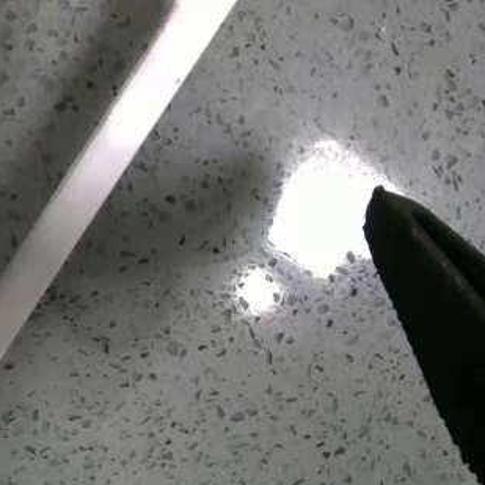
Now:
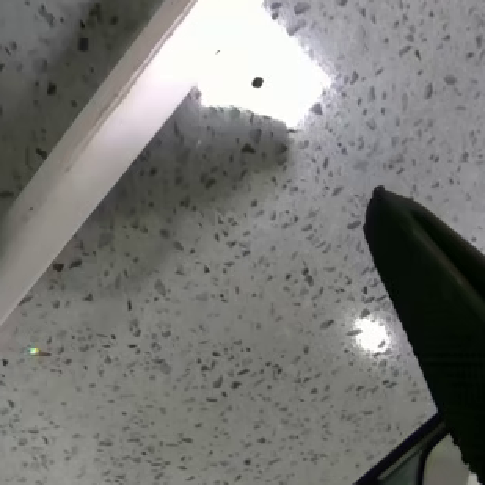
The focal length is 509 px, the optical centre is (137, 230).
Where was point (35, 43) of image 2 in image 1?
[321, 294]
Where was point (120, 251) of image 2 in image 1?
[375, 440]
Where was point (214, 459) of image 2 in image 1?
out of view
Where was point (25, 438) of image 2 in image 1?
out of view
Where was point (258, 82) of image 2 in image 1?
hidden
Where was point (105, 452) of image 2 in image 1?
out of view
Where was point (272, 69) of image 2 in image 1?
out of view
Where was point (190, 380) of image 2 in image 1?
out of view
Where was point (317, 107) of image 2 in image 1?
out of view
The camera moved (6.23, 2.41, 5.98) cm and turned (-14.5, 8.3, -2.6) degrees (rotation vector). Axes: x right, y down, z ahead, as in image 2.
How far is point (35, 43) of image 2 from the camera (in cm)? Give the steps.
Same point in image 1: (321, 294)
Lens distortion: small
Corrected for the turn = (321, 294) rotated by (14.5, -8.3, 2.6) degrees = (241, 171)
Shift in x = 241 − 35 = 206 px
Pixels from centre = 241 − 137 = 104 px
Depth = (focal length × move right − pixels from centre × move ahead) ÷ shift = (509 × 6.23 − 104 × 5.98) ÷ 206 = (3171.07 − 621.92) ÷ 206 = 2549.15 ÷ 206 = 12.4 cm
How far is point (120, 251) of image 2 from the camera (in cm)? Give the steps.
Same point in image 1: (375, 440)
Lens distortion: small
Corrected for the turn = (375, 440) rotated by (14.5, -8.3, 2.6) degrees = (272, 302)
Shift in x = 272 − 120 = 152 px
Pixels from centre = 272 − 137 = 135 px
Depth = (focal length × move right − pixels from centre × move ahead) ÷ shift = (509 × 6.23 − 135 × 5.98) ÷ 152 = (3171.07 − 807.3) ÷ 152 = 2363.77 ÷ 152 = 15.6 cm
